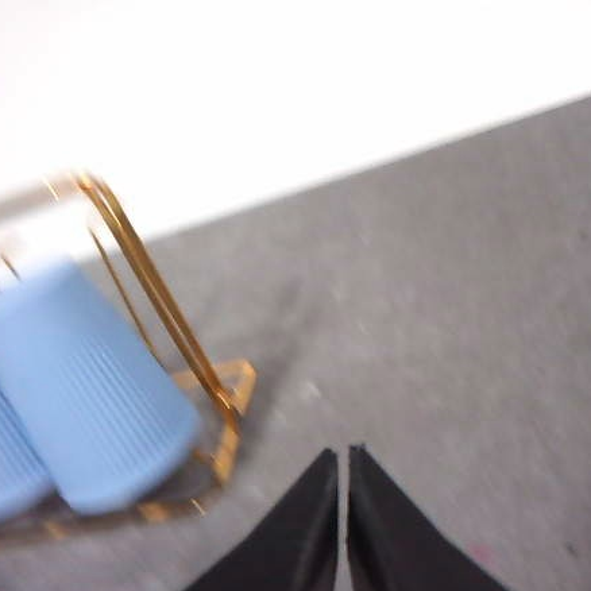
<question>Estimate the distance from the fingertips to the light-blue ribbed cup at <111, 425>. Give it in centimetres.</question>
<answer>roughly 21.3 centimetres</answer>
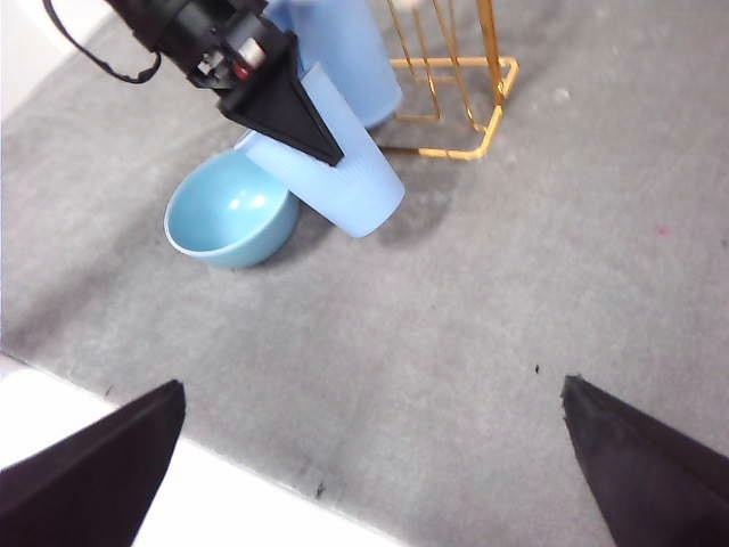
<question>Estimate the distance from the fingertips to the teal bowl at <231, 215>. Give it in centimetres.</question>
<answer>roughly 39.4 centimetres</answer>
